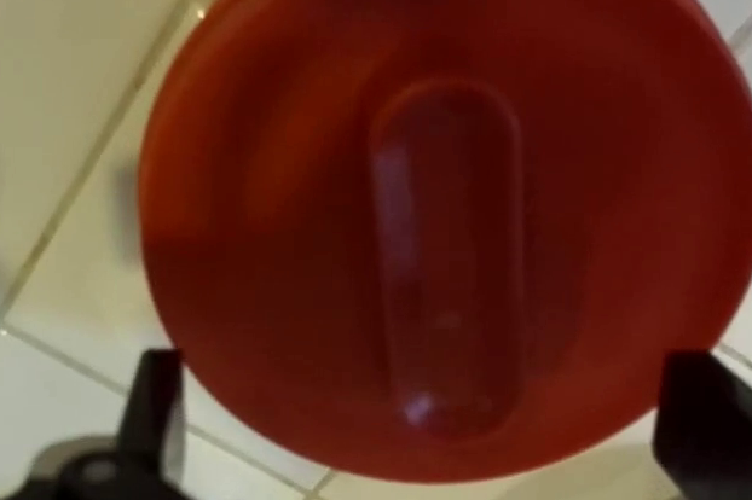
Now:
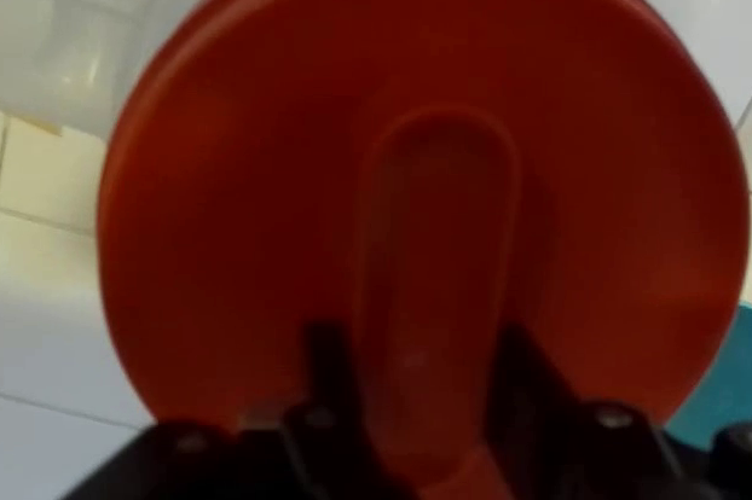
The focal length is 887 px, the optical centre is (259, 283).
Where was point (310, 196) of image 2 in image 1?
moved
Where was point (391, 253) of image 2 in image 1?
moved
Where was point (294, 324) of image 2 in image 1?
moved
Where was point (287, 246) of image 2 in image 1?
moved
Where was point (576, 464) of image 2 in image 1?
on the gripper
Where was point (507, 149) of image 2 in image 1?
moved
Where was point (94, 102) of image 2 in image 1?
out of view
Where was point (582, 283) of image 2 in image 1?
moved
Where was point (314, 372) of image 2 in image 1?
on the gripper
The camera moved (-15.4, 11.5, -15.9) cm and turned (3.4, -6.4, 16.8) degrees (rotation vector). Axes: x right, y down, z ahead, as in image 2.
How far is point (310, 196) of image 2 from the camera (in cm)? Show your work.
In image 1: it moved, so can't triangulate
Estimated depth: about 15.2 cm
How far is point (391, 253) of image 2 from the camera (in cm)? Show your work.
In image 1: it moved, so can't triangulate
Estimated depth: about 14.7 cm
